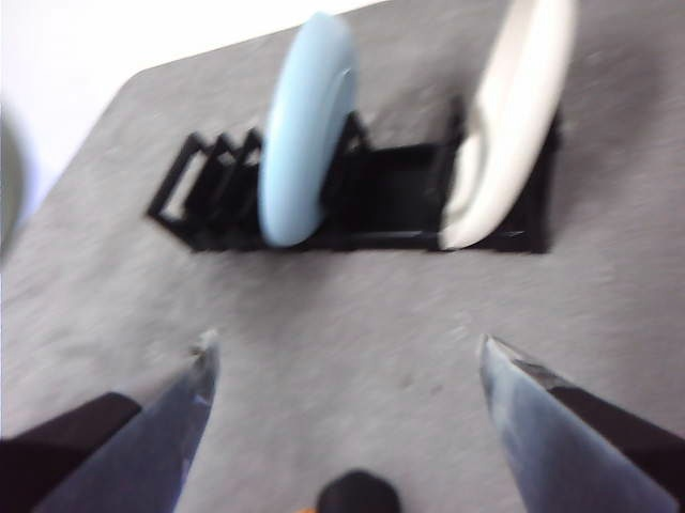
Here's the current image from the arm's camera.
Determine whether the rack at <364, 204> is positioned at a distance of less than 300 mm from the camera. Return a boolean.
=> False
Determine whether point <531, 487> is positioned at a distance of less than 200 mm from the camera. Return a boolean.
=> True
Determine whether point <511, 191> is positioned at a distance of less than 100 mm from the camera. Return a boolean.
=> False
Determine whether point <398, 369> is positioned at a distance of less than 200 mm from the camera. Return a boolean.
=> False
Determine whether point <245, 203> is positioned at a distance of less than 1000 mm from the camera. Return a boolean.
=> True
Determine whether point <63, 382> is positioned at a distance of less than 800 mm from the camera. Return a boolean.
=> True
